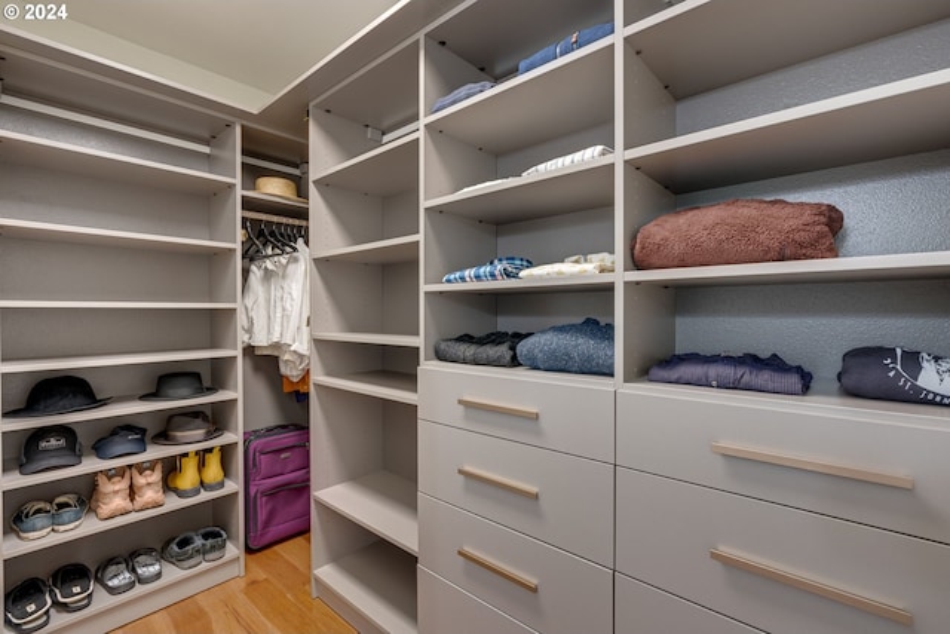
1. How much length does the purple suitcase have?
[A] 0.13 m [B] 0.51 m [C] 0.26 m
B
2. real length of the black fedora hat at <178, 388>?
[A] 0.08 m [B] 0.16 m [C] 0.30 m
C
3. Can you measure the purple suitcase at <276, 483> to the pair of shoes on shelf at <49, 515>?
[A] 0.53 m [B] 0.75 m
B
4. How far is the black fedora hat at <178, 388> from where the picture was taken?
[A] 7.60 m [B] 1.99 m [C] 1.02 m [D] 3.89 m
B
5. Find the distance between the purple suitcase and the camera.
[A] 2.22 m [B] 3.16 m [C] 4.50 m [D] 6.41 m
A
